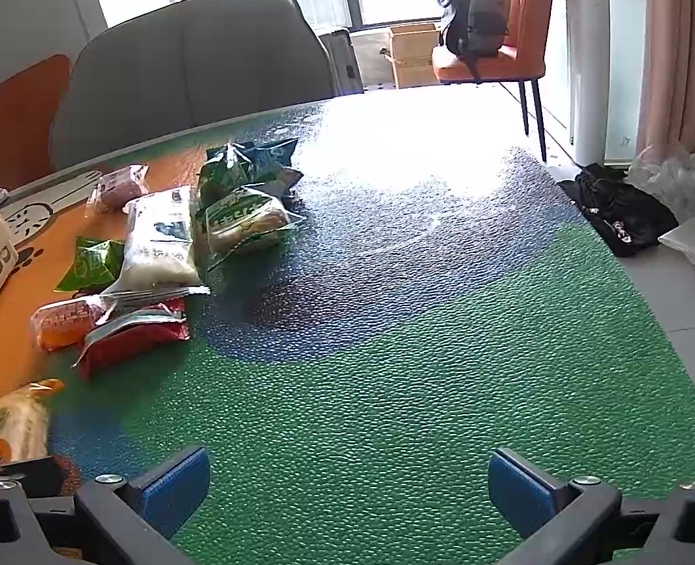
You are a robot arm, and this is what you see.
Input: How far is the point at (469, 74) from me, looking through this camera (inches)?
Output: About 64.0 in.
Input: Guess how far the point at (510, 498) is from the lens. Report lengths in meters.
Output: About 0.107 m.
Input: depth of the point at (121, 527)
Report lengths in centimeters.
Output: About 6.6 cm.
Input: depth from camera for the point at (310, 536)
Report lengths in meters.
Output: About 0.151 m.
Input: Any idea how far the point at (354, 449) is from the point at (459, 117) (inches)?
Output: About 13.3 in.
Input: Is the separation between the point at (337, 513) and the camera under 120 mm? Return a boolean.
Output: False
